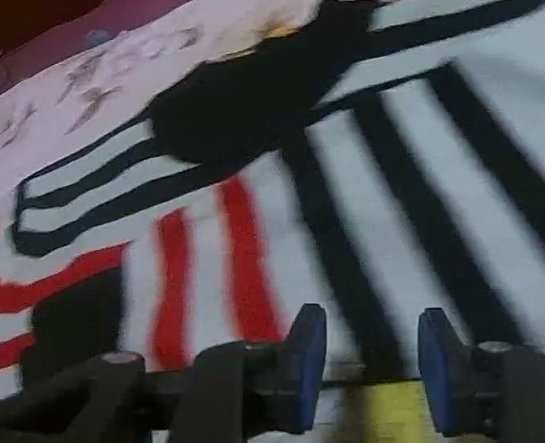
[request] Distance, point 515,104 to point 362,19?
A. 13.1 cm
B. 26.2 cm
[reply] A. 13.1 cm
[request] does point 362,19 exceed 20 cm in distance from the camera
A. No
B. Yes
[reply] B. Yes
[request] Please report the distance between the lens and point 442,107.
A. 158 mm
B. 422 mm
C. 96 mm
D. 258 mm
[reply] D. 258 mm
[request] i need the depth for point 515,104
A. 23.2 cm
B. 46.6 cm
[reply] A. 23.2 cm
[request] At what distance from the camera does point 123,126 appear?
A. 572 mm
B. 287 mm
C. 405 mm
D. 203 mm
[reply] C. 405 mm
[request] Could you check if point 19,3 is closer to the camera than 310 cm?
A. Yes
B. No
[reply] A. Yes
